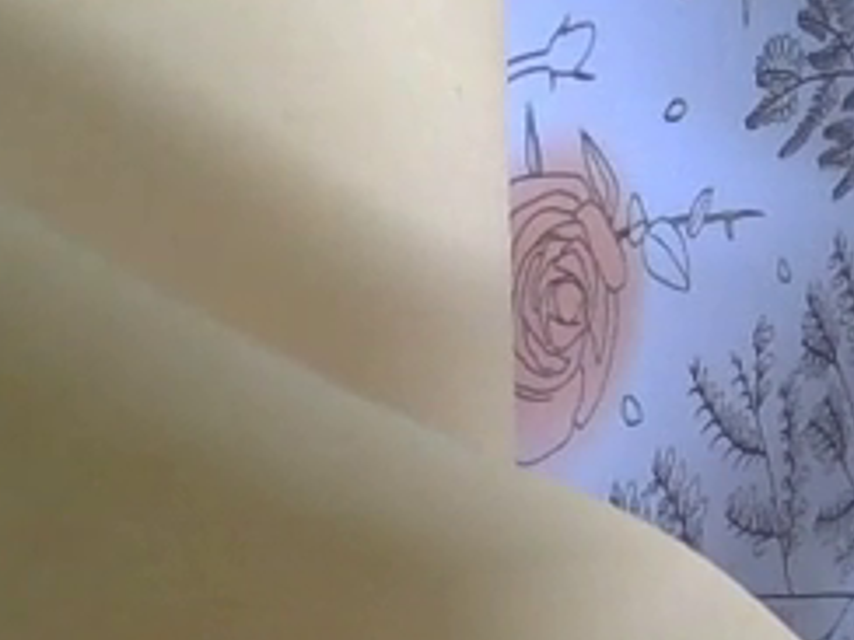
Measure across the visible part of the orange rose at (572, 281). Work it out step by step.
Actual size ≈ 2.4 cm
Edge pixels: (572, 173), (572, 435)
Apparent size = 435 − 173 = 262 px
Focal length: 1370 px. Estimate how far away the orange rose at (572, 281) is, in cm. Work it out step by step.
Distance from the camera = focal length × actual size / apparent size = 1370 × 2.4 / 262 = 12.5 cm
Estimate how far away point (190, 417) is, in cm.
8.2
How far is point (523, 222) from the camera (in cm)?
11.6
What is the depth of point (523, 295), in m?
0.118
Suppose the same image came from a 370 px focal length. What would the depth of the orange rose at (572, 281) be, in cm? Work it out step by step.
Distance from the camera = focal length × actual size / apparent size = 370 × 2.4 / 262 = 3.4 cm
